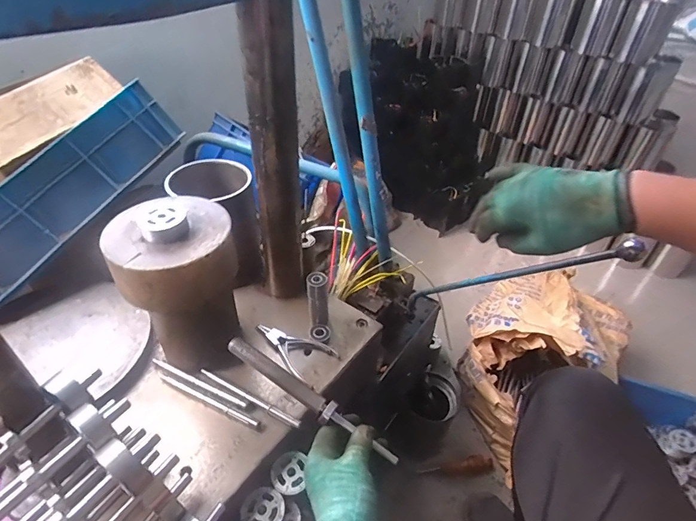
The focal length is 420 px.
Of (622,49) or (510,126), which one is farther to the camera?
(510,126)

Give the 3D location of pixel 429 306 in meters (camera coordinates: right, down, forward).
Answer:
(0.193, 0.108, 0.998)

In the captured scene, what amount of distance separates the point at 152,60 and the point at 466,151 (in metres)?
1.162

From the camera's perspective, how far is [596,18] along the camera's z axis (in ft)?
4.240

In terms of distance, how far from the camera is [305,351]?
649mm

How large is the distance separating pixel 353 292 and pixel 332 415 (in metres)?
0.348

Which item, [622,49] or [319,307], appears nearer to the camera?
[319,307]

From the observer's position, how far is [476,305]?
44.85 inches

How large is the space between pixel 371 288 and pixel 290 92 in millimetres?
453

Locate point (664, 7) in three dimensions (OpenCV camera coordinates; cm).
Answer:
(87.2, -69.9, 116.7)

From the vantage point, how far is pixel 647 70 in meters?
1.299

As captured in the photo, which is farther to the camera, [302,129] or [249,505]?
[302,129]

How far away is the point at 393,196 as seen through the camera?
173.9 centimetres

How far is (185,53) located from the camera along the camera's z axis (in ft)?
3.513

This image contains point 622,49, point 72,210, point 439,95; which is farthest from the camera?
point 439,95

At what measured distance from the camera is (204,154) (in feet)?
3.152

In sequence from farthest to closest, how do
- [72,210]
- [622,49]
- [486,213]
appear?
[622,49], [72,210], [486,213]

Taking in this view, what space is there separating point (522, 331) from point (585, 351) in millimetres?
129

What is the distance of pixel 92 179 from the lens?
68.5 cm

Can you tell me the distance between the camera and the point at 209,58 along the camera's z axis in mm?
1087

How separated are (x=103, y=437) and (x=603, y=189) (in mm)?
520

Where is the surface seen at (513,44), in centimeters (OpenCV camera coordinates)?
(57.2, -74.8, 146.3)

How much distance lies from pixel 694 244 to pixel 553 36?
4.231ft
